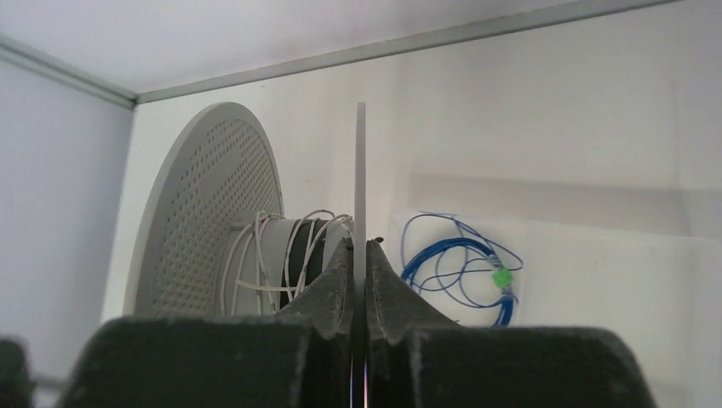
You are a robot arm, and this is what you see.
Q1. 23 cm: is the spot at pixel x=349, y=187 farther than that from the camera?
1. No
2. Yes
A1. 2. Yes

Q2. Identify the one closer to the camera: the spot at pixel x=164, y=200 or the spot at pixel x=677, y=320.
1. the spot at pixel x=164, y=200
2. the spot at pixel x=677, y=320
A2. 1. the spot at pixel x=164, y=200

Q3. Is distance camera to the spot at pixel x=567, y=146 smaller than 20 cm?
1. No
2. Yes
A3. 1. No

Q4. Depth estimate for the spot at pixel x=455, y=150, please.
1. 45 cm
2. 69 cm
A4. 1. 45 cm

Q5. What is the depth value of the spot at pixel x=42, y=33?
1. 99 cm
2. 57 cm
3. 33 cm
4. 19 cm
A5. 2. 57 cm

